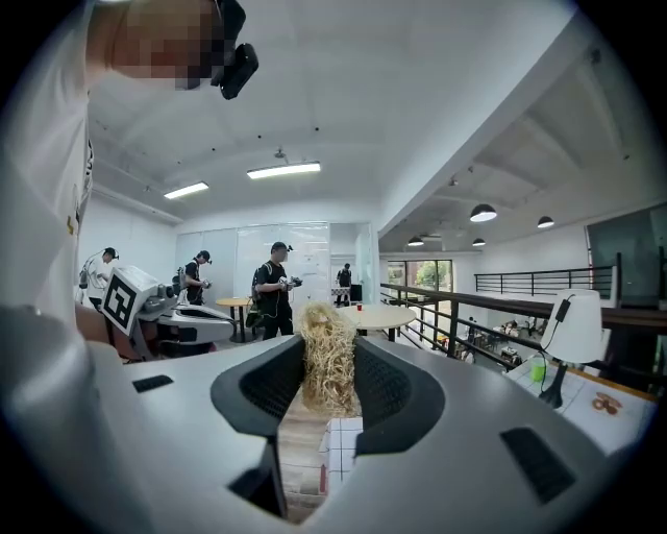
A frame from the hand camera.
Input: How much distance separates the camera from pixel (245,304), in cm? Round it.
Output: 248 cm
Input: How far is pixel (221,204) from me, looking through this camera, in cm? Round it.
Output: 350 cm
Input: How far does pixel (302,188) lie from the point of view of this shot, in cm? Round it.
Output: 346 cm
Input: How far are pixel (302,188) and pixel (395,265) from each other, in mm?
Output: 4922 mm
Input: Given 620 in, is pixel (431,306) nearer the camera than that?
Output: yes
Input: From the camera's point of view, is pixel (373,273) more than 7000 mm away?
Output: no
